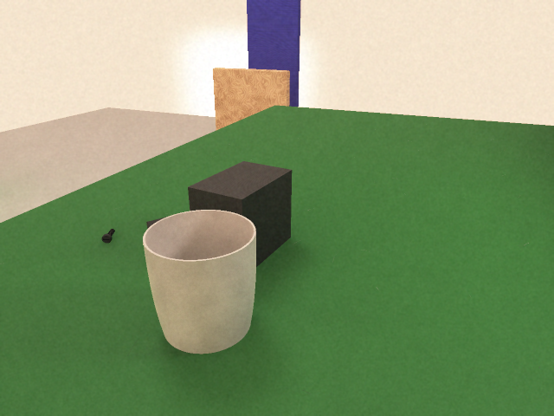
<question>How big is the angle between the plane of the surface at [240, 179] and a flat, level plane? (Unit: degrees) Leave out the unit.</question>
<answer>0</answer>
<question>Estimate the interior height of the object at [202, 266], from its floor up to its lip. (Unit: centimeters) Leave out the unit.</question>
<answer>8.3</answer>
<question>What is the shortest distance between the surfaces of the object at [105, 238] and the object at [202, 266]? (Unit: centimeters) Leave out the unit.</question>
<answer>16.3</answer>
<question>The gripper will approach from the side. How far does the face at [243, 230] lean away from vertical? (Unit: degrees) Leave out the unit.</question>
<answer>0</answer>
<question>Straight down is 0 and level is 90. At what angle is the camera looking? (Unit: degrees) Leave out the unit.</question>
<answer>66</answer>
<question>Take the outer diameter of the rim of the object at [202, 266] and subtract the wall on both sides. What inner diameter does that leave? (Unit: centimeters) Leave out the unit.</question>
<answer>8.7</answer>
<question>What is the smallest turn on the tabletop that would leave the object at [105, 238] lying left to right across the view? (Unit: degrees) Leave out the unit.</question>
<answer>88</answer>
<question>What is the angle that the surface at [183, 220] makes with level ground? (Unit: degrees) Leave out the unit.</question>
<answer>90</answer>
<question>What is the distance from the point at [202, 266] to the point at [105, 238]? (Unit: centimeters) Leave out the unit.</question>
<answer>25.9</answer>
